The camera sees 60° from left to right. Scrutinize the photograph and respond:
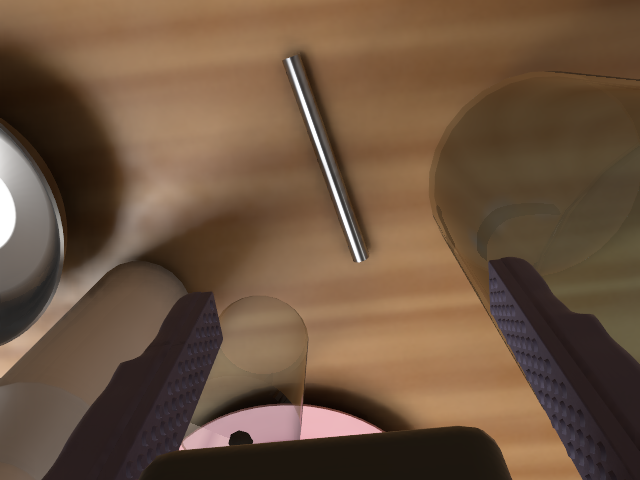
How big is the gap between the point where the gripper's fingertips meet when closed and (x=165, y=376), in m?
0.062

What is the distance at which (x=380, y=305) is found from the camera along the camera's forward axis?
1.135 ft

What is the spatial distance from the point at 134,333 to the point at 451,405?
0.211 m

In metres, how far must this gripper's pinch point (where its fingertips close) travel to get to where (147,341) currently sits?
0.149

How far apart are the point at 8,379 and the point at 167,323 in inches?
4.50

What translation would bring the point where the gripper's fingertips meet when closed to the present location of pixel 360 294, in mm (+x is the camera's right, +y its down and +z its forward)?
(16, 15, 176)

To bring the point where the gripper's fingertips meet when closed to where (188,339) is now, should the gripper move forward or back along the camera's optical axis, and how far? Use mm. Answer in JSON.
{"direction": "back", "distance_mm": 26}

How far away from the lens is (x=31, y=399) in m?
0.211

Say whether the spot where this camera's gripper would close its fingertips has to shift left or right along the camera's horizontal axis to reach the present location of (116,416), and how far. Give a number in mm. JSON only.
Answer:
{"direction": "left", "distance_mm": 50}

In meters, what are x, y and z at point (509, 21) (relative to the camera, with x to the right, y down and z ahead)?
(0.099, -0.114, 0.291)

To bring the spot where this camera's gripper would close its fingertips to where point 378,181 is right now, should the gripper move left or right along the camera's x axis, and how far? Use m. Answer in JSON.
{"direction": "right", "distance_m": 0.024}

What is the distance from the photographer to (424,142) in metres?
0.313

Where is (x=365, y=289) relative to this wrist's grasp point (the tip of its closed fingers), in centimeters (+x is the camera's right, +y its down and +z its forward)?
(1.9, 1.2, 17.5)

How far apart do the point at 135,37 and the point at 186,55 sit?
0.028 meters

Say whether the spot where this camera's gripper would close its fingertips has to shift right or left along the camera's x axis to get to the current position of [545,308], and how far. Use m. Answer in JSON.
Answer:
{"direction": "right", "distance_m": 0.042}

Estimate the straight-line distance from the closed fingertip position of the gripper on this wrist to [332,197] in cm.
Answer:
15.4

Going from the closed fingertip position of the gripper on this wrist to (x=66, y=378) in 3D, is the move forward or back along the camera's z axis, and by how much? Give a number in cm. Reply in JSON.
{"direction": "forward", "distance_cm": 5.6}

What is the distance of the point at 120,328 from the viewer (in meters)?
0.268

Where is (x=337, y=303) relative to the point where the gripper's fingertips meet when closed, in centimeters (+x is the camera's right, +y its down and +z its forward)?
(0.2, 2.1, 17.9)

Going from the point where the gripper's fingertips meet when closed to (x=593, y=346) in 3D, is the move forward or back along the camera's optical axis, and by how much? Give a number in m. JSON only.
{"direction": "back", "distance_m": 0.056}
